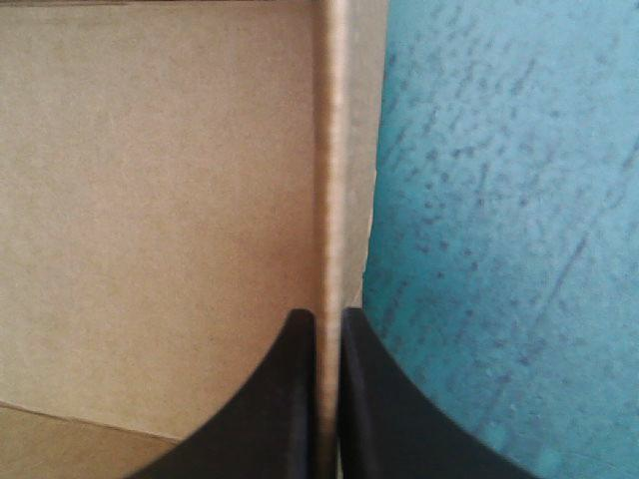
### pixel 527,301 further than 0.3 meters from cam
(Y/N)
N.

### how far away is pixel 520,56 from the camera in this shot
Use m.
0.189 meters.

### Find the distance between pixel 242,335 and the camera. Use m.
0.190 meters.

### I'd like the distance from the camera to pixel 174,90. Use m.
0.178 meters.

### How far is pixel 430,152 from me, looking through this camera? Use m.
0.196 meters.

